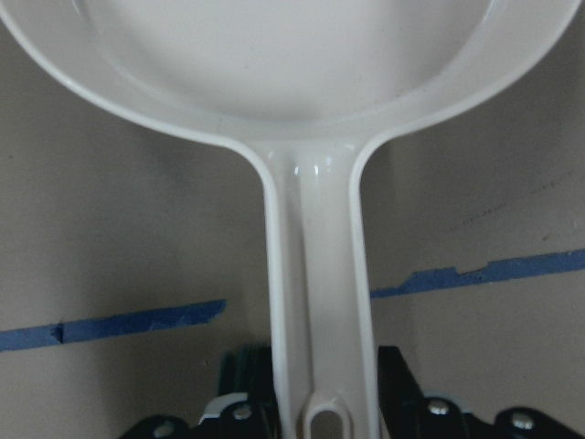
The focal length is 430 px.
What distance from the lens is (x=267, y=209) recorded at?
14.4 centimetres

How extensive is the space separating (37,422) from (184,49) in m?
0.190

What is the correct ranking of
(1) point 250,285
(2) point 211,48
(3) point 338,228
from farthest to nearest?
(1) point 250,285, (2) point 211,48, (3) point 338,228

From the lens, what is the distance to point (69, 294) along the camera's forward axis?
0.646 ft

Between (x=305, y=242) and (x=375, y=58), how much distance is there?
0.296 feet

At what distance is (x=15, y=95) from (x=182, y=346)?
0.132m

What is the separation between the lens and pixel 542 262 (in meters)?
0.203

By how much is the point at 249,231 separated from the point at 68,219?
8.1 cm

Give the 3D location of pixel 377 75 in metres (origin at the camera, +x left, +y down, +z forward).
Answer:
(-0.033, -0.061, 0.182)

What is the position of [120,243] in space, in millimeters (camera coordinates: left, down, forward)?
(81, 11, 193)

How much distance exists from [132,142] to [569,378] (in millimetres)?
239

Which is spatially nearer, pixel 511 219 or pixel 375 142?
pixel 375 142

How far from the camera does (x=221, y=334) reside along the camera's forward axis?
202mm

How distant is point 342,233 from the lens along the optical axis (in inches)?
5.50

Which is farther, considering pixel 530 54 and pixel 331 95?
pixel 331 95

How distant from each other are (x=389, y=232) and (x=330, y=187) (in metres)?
0.065

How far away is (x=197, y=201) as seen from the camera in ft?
0.628

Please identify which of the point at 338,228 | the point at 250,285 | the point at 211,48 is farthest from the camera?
the point at 250,285

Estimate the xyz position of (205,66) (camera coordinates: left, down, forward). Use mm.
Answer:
(40, -64, 180)

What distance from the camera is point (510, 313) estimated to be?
20.7 cm

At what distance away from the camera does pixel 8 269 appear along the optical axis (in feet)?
0.638

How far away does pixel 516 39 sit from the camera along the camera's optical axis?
15.7cm
